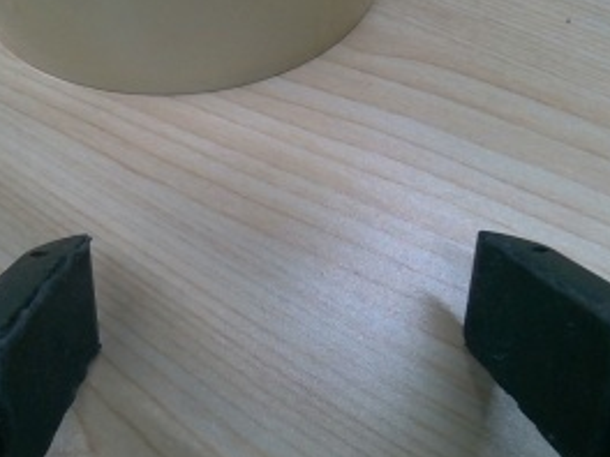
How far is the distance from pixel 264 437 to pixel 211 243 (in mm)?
42

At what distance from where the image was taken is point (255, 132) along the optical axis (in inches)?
5.04

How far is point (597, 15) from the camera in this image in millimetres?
163

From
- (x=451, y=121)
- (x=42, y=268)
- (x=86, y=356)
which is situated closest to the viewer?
(x=42, y=268)

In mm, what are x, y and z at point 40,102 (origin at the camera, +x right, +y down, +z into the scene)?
(-71, -34, 126)

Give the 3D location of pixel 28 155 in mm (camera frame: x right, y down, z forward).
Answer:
(-69, -18, 117)

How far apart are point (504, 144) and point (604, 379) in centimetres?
8.1

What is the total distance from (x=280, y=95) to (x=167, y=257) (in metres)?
0.055

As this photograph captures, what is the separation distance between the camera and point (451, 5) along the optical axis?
160mm

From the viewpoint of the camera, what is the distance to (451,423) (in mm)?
99

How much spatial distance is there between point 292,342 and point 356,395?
16 mm

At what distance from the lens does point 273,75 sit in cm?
13.8

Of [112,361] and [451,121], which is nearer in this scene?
[112,361]

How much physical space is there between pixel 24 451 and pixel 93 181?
0.072 meters

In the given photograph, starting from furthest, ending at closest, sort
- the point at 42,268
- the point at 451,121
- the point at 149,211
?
1. the point at 451,121
2. the point at 149,211
3. the point at 42,268

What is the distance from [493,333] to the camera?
0.087 m

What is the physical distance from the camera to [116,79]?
0.125 meters

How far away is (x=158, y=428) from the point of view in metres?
0.092

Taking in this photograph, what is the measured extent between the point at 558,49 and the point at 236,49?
0.310 ft

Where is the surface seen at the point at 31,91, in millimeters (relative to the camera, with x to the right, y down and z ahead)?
(-74, -37, 127)

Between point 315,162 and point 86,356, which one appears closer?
point 86,356

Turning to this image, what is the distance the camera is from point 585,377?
69mm

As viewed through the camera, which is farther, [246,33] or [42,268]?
[246,33]
